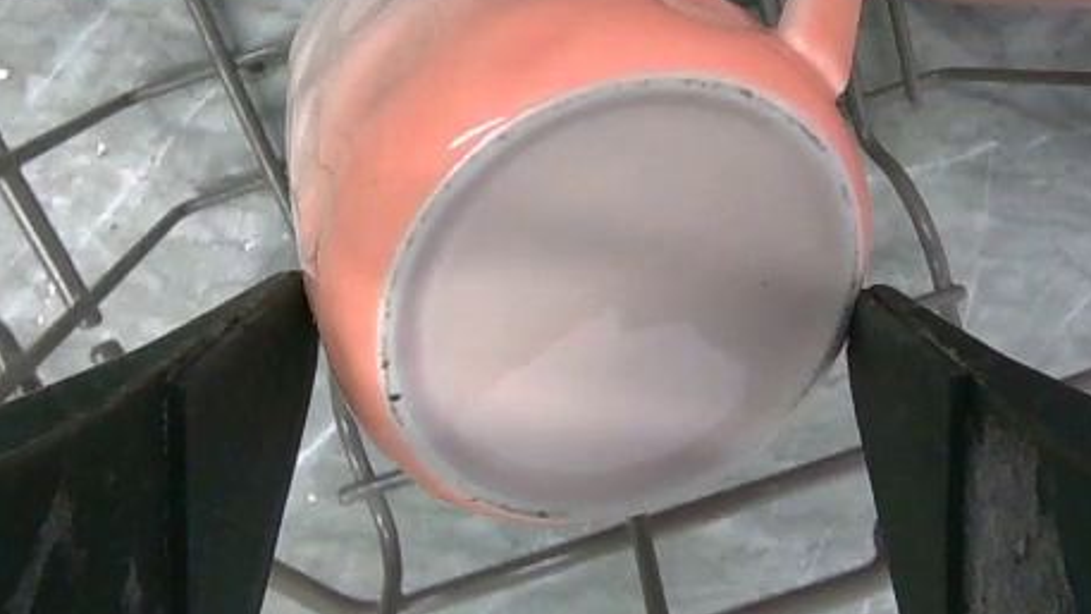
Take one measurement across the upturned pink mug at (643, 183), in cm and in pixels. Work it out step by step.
True size ≈ 7.2 cm
Endpoints: (307, 274), (849, 128)
Size in the image = √((849 - 307)² + (274 - 128)²) = 561 px
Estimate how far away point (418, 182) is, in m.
0.11
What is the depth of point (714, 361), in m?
0.13
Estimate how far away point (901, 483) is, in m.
0.12
